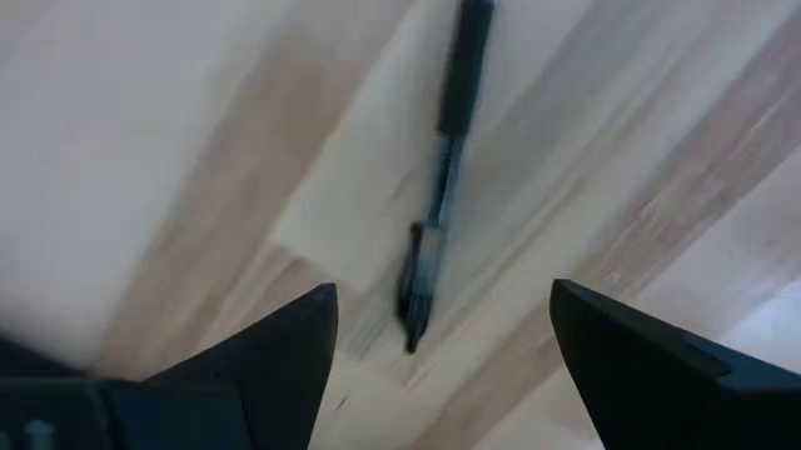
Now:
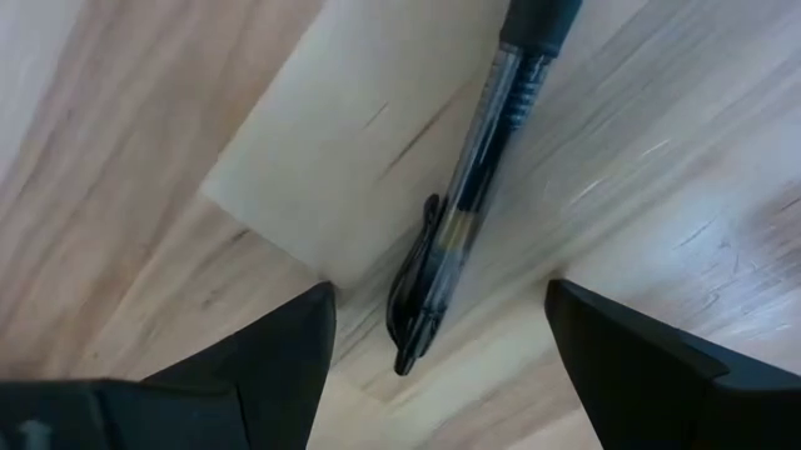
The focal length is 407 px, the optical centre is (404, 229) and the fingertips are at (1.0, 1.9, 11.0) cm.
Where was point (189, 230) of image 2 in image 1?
[262, 264]
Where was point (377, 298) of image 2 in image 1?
[387, 299]
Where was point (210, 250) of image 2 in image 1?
[275, 276]
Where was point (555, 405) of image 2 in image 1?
[534, 372]
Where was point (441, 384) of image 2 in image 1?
[441, 364]
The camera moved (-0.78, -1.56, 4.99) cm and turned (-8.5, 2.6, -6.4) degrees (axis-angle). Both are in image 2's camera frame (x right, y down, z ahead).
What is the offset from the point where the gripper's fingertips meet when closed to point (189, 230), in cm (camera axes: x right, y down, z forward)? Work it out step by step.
In image 1: (262, 264)
Lens distortion: small
Without the rotation = (262, 264) rotated by (8.5, -2.6, 6.4) degrees = (241, 186)
Parallax in x = 241 - 189 = 52 px
Pixels from centre = 241 - 404 = -163 px
Depth = (focal length * move right - pixels from centre * move ahead) / parallax = (407 * (-0.78) - (-163) * 4.99) / 52 = (-317.46 - (-813.37)) / 52 = 495.91 / 52 = 9.5 cm
Right of the camera = (x - centre x) * depth / focal length = (189 - 404) * 9.5 / 407 = -5.0 cm
Down from the camera = (y - centre y) * depth / focal length = (230 - 229) * 9.5 / 407 = 0.0 cm
From the fingertips = (right, down, depth) - fingertips = (-5.0, 0.0, 9.5) - (1.0, 1.9, 11.0) = (-6.0, -1.9, -1.5) cm
If I closed now, would that point be between the fingertips? no
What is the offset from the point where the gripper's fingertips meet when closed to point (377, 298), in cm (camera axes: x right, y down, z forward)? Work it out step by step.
In image 1: (387, 299)
Lens distortion: small
Without the rotation = (387, 299) rotated by (8.5, -2.6, 6.4) degrees = (365, 235)
Parallax in y = 235 - 298 = -63 px
Pixels from centre = 235 - 229 = 6 px
Depth = (focal length * move down - pixels from centre * move ahead) / parallax = (407 * (-1.56) - 6 * 4.99) / (-63) = (-634.92 - 29.94) / (-63) = -664.86 / (-63) = 10.6 cm
Right of the camera = (x - centre x) * depth / focal length = (377 - 404) * 10.6 / 407 = -0.7 cm
Down from the camera = (y - centre y) * depth / focal length = (298 - 229) * 10.6 / 407 = 1.8 cm
From the fingertips = (right, down, depth) - fingertips = (-0.7, 1.8, 10.6) - (1.0, 1.9, 11.0) = (-1.7, -0.1, -0.4) cm
If I closed now, would that point be between the fingertips? yes
